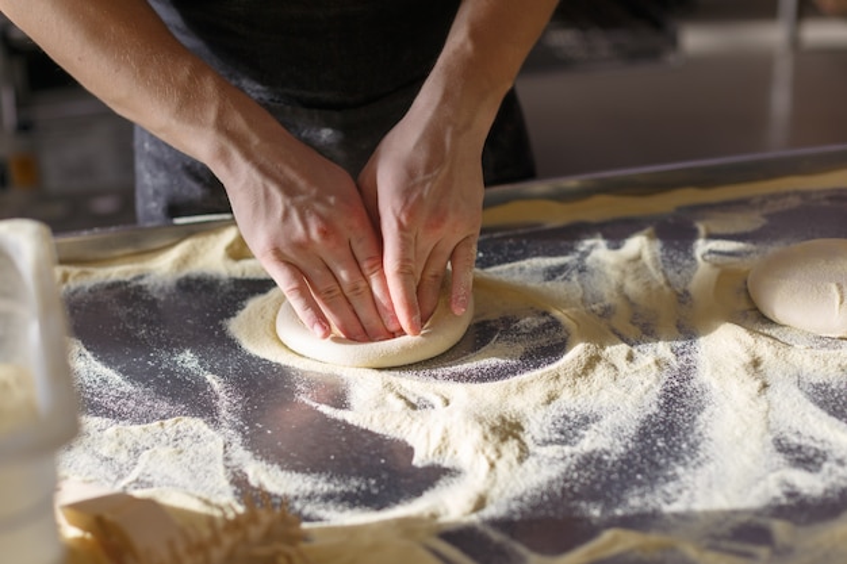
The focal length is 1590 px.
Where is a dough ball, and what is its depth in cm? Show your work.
Position in the image: (378, 349)
Edges: (284, 344), (463, 334)
Span in pixels = sqrt((463 - 284)^2 + (344 - 334)^2) = 179 px
Physical span: about 15.0 cm
Distance from the camera = focal length * physical span / span in pixels = 1590 * 15.0 / 179 = 133.2 cm
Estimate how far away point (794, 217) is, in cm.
154.3
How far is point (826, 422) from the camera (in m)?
1.217
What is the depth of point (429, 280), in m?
1.369
